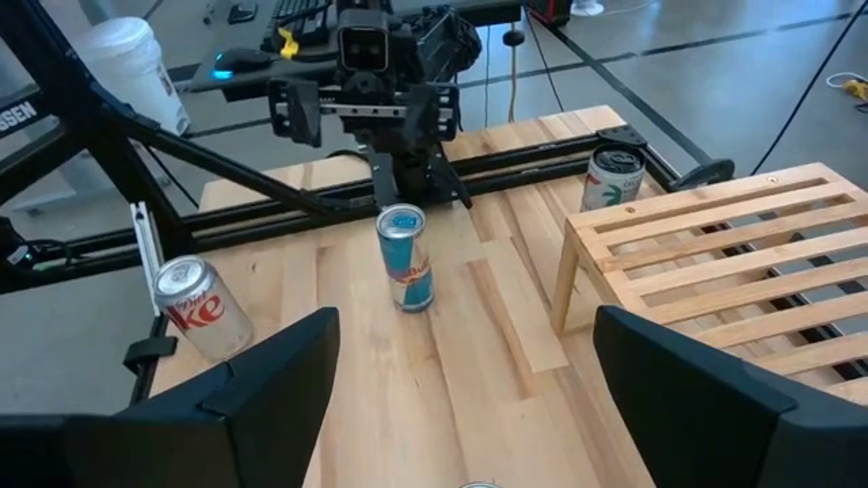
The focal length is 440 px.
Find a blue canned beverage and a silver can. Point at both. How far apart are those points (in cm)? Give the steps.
Blue canned beverage: pixel (402, 217), depth ≈ 46.7 cm
Silver can: pixel (194, 298), depth ≈ 45.1 cm
Gap in the image plane ≈ 22.9 cm
Depth gap = 46.7 − 45.1 = 1.6 cm
Distance = √(gap in the image plane² + depth gap²) = √(22.9² + 1.6²) = 23.0 cm
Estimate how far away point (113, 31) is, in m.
2.343
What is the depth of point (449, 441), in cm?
43.1
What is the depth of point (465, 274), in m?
0.579
